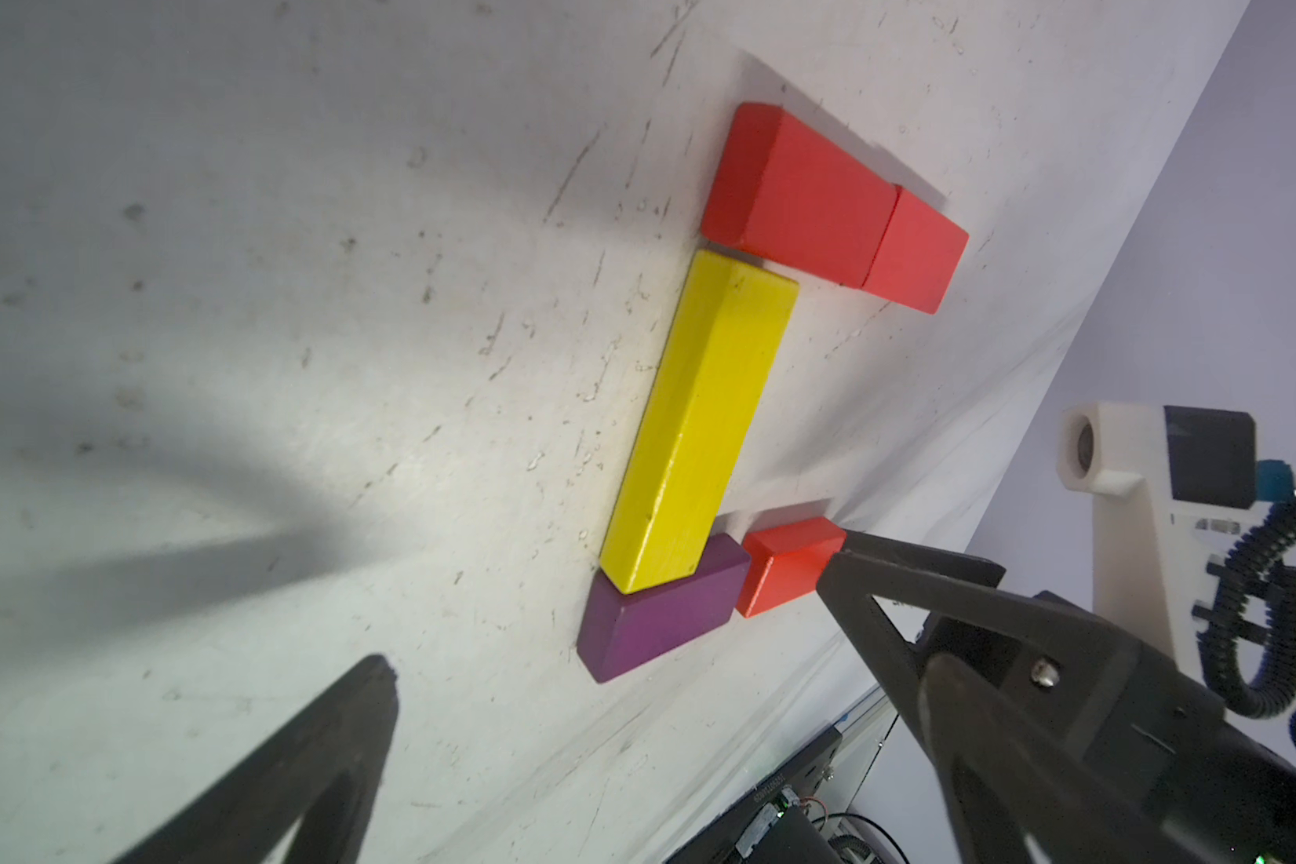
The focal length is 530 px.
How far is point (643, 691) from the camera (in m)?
0.20
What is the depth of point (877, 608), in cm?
19.0
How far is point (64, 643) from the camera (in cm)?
8.1
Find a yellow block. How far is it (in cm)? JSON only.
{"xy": [737, 300], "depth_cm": 12.6}
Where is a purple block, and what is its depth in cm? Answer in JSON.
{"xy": [653, 620], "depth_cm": 16.1}
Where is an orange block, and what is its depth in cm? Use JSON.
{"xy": [920, 250], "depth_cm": 17.0}
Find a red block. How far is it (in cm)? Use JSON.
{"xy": [789, 552], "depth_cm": 20.5}
